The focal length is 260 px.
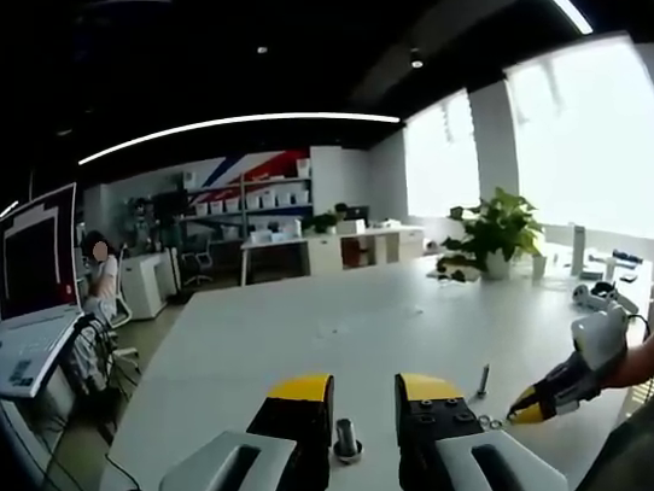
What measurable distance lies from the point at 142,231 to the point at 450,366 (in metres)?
4.583

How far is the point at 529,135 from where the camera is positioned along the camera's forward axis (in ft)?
5.941

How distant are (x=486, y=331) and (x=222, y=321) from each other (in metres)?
0.711

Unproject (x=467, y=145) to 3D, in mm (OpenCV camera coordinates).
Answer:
(1757, -1333, 2757)

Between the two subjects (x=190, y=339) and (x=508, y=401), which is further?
(x=190, y=339)

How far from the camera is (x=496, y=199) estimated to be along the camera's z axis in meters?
0.816

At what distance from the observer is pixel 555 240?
1.681 metres

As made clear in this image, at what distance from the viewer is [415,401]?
0.075 metres

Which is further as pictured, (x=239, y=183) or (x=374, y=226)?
(x=239, y=183)

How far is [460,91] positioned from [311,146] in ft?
11.095

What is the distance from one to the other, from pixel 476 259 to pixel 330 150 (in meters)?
5.053

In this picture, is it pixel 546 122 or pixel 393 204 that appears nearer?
pixel 546 122

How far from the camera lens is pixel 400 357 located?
1.444ft

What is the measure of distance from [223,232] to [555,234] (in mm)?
5257

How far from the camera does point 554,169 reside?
1.606 meters

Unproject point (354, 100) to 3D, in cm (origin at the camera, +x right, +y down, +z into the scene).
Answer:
(36.2, -230.6, 358.9)

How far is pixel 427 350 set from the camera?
447mm

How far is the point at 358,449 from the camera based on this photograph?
0.227 metres

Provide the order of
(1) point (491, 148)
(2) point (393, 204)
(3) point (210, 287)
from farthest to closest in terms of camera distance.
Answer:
(2) point (393, 204) > (3) point (210, 287) > (1) point (491, 148)

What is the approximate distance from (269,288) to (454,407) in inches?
38.91

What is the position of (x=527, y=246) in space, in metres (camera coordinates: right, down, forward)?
(0.797, -0.010, 0.794)

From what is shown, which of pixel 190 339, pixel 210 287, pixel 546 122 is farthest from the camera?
pixel 210 287

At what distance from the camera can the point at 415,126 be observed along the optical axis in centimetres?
379.1
